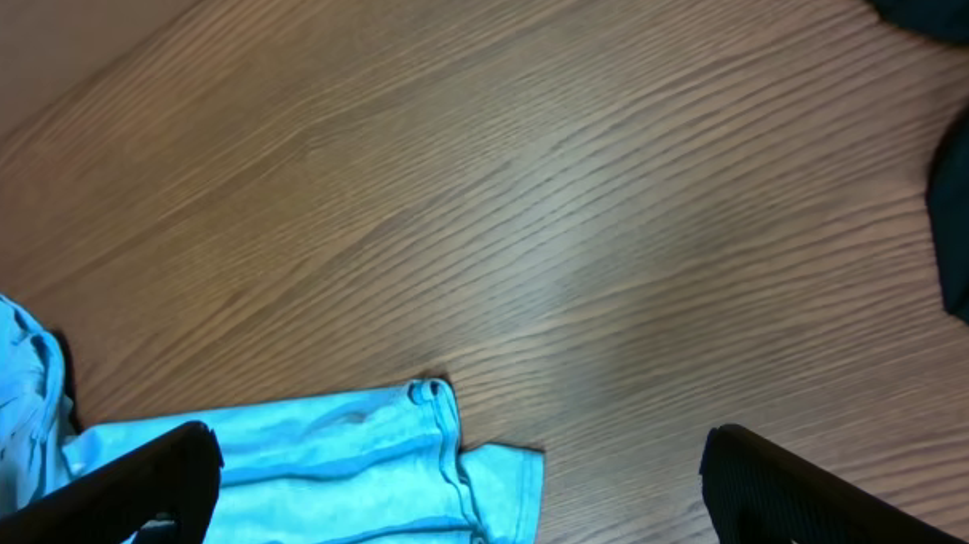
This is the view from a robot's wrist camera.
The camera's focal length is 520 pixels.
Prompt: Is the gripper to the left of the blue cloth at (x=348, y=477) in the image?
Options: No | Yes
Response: No

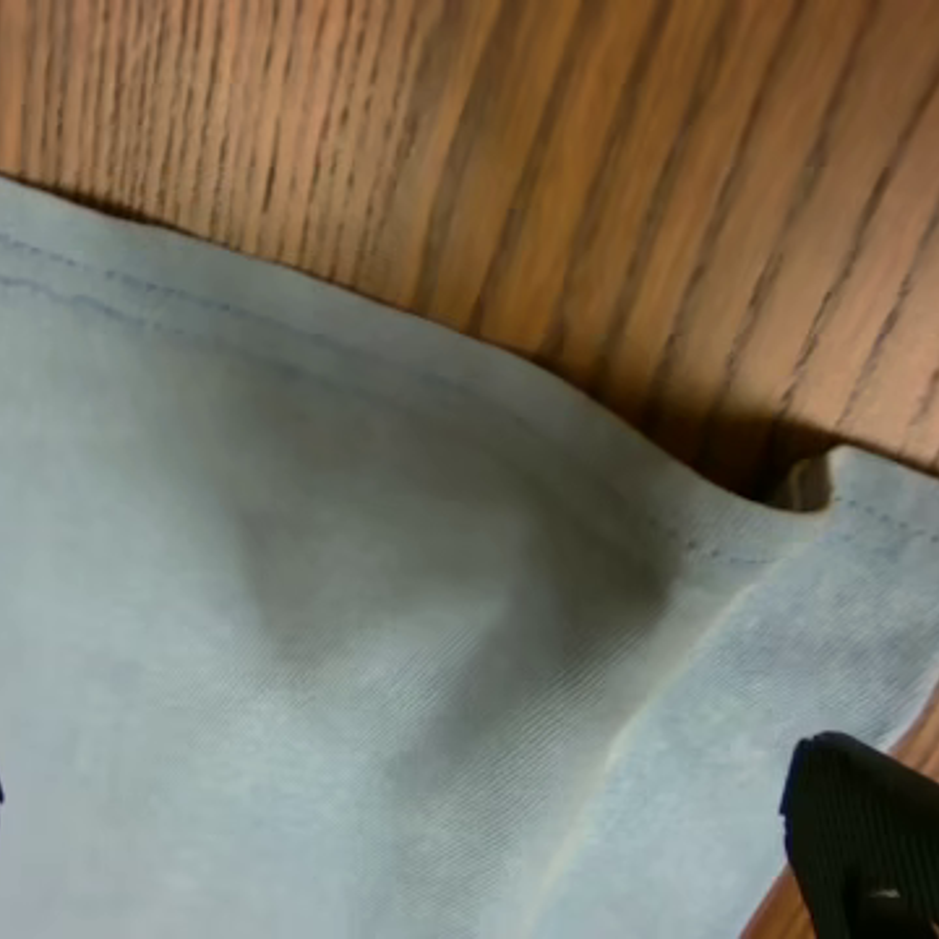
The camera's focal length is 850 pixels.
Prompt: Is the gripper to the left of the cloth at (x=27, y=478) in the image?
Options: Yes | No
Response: No

